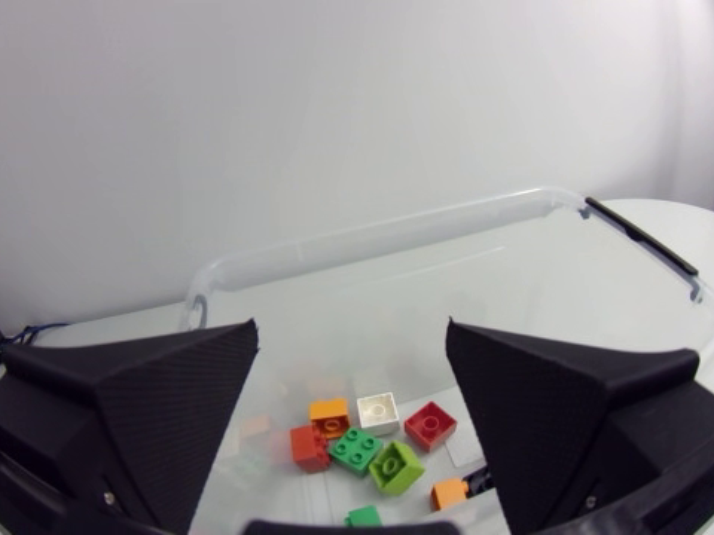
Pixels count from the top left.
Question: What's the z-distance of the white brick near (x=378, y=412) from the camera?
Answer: 0.273 m

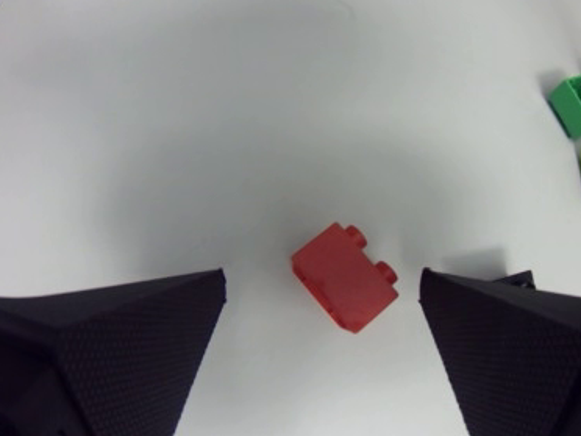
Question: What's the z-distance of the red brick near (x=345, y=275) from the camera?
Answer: 0.108 m

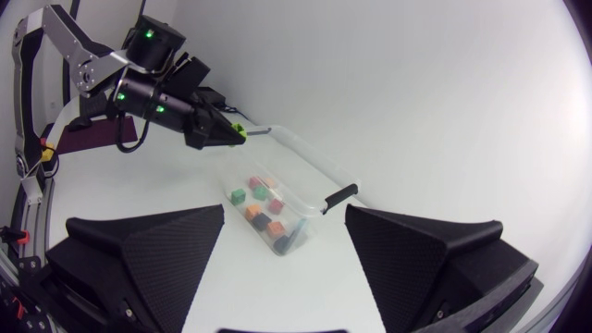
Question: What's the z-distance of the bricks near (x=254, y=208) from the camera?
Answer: 0.430 m

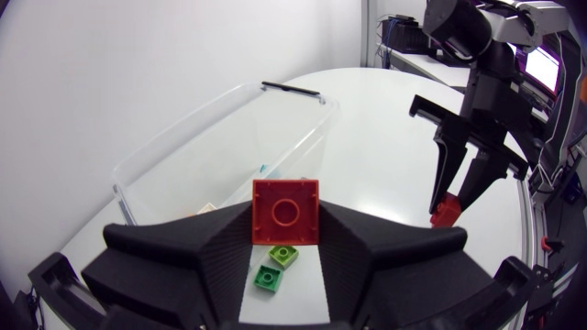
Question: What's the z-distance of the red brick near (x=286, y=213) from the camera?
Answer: 0.097 m

